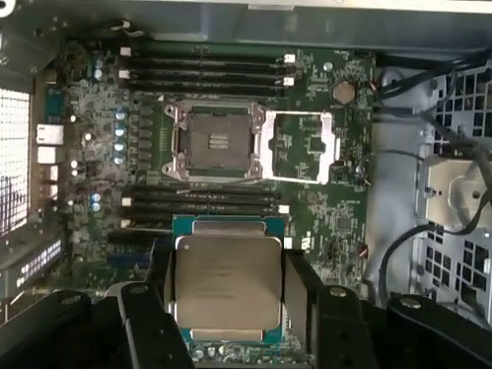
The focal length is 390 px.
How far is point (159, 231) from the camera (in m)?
0.366
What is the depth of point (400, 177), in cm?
38.3
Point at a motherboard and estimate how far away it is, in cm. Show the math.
Pixel: (213, 134)
Edges: (59, 165), (368, 179)
Span in pixels = √((368 - 59)² + (179 - 165)²) = 309 px
Actual span ≈ 29.0 cm
Distance from the camera = focal length · actual span / span in pixels = 390 · 29.0 / 309 = 36.6 cm
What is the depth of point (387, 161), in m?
0.383
